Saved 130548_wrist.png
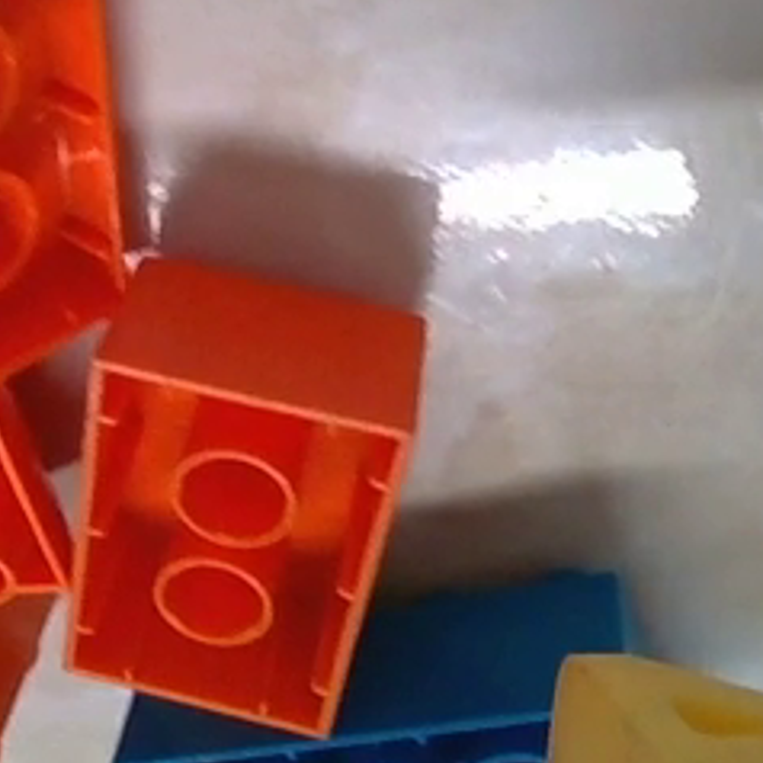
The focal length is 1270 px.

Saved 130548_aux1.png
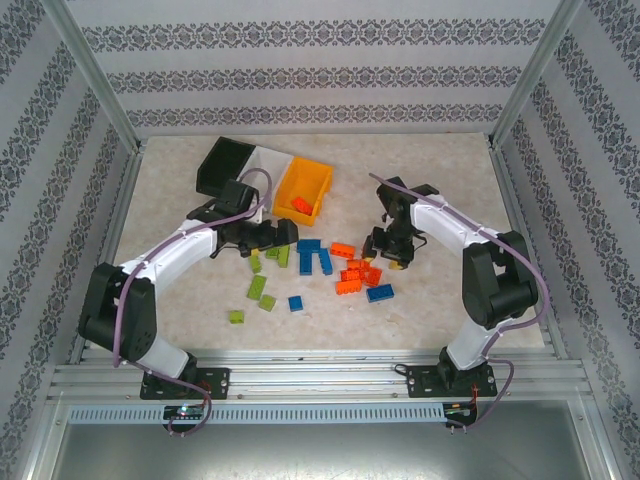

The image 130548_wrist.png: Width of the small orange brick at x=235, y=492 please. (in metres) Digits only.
0.031
